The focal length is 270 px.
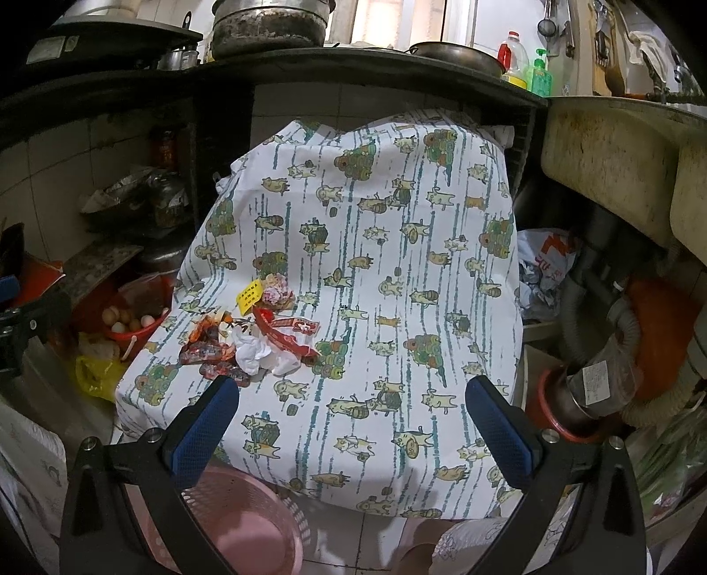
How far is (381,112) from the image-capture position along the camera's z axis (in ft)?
2.20

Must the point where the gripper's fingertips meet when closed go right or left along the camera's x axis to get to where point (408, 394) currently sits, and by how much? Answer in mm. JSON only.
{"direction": "right", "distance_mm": 75}

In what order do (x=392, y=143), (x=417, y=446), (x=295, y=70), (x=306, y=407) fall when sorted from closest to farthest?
(x=417, y=446) → (x=306, y=407) → (x=392, y=143) → (x=295, y=70)

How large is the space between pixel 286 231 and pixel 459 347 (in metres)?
0.35

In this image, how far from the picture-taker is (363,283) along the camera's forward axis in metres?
0.50

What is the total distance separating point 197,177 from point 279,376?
557 mm

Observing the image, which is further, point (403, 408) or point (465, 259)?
point (465, 259)

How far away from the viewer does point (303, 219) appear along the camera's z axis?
42.8 cm

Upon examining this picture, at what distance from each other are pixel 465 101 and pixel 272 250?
65.8 cm

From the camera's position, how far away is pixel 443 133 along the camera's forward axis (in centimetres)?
40.3

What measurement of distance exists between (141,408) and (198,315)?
0.20m

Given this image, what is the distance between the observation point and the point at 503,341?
0.44m

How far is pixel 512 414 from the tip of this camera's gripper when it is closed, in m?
0.08

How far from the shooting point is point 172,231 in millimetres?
559

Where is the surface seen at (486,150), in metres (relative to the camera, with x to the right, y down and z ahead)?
(0.249, -0.275, 0.411)

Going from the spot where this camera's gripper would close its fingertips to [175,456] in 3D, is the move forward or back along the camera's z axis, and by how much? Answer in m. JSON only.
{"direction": "back", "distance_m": 0.073}

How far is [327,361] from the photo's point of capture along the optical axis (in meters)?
0.38

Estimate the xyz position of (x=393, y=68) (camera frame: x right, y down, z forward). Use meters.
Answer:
(0.078, -0.447, 0.387)

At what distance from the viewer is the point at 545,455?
56 millimetres

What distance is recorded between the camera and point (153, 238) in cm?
54.1

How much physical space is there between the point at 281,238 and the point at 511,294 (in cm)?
44.2

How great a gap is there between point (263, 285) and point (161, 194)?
0.38m

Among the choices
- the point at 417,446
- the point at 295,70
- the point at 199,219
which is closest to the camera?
the point at 417,446

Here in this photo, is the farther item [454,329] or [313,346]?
[454,329]

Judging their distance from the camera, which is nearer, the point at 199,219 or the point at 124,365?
the point at 124,365

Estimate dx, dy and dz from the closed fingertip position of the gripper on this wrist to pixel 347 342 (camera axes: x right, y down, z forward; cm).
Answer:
(-1.1, 3.3, 29.1)

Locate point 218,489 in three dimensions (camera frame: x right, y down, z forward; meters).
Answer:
(-0.239, 0.338, 0.347)
